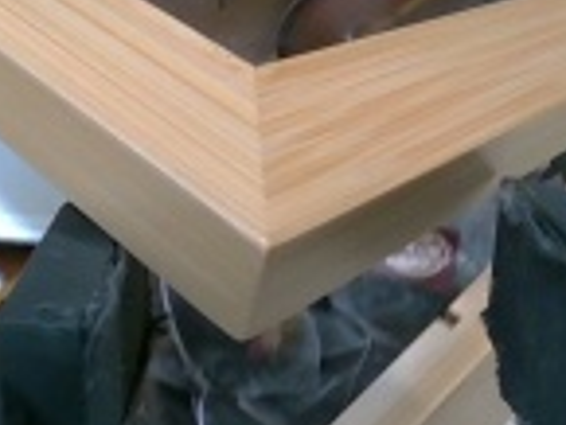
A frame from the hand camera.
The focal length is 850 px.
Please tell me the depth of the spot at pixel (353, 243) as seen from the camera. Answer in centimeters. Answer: Roughly 8.5 centimeters
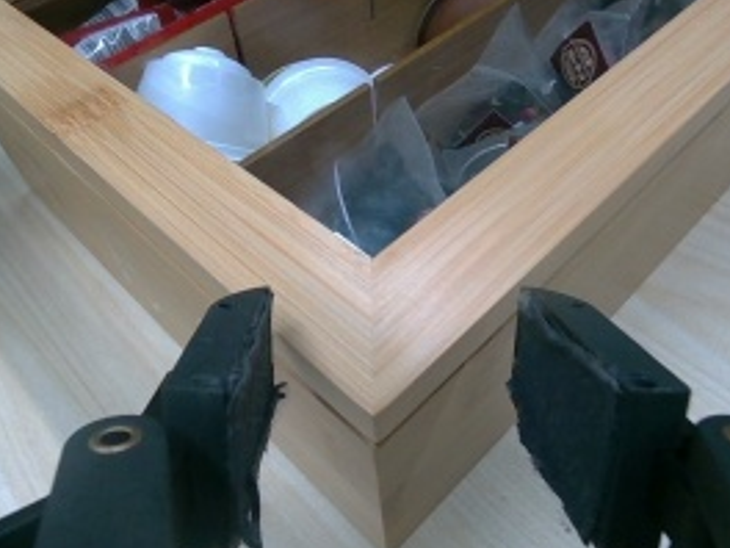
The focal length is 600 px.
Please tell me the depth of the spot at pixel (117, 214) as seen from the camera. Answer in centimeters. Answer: Roughly 15.0 centimeters
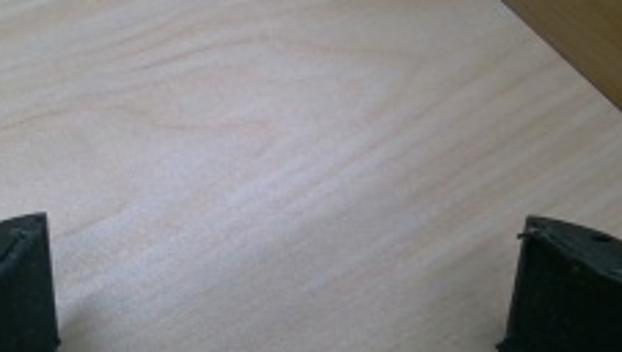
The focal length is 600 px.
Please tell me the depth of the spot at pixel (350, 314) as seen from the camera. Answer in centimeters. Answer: Roughly 10.3 centimeters
